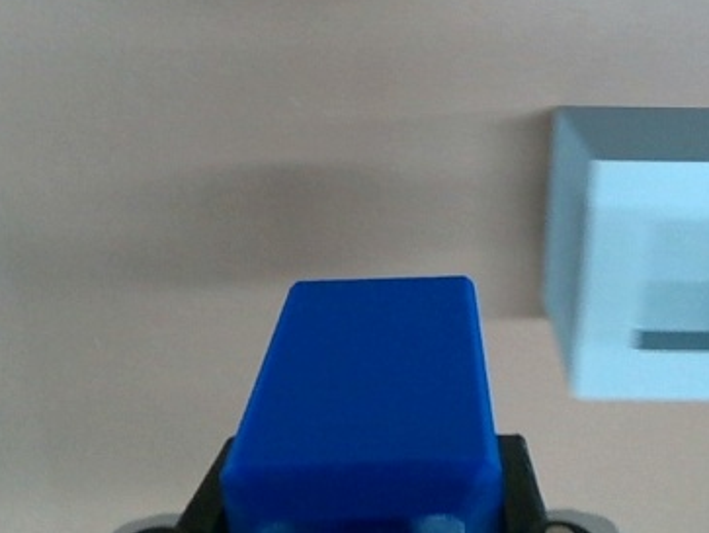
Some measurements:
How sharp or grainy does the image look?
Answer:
The image is slightly soft and grainy, though the main shapes are still clear.
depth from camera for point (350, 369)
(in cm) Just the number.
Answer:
15.0
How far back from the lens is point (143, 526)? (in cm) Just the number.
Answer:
12.0
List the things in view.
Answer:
Dark blue block, light blue box-like object, black gripper fingers, beige-grey surface
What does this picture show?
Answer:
A dark blue block is held between black gripper fingers above a plain beige-grey surface, with a light blue box-shaped object with a recess on the right.
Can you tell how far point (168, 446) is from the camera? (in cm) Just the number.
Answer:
39.7
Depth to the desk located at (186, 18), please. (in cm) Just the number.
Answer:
30.6
